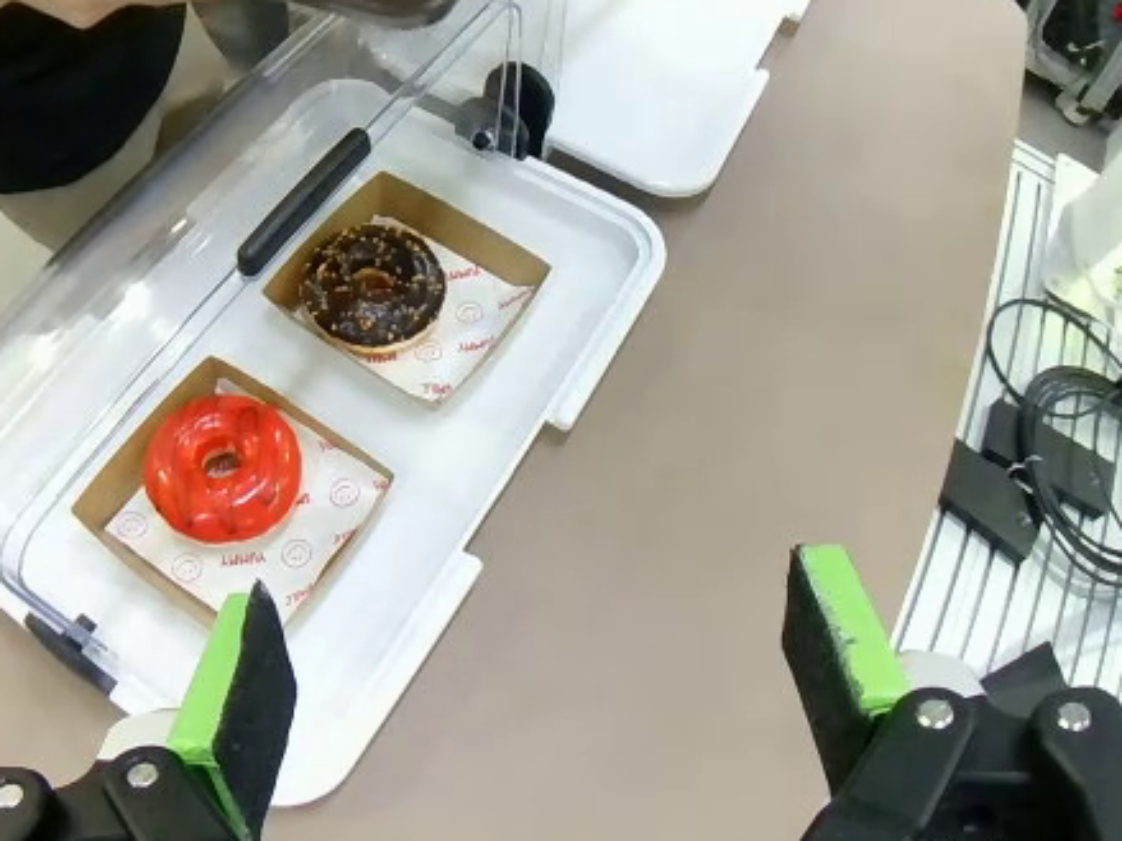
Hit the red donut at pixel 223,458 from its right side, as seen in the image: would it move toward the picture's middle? No.
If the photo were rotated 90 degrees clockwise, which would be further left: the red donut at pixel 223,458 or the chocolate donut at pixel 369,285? The red donut.
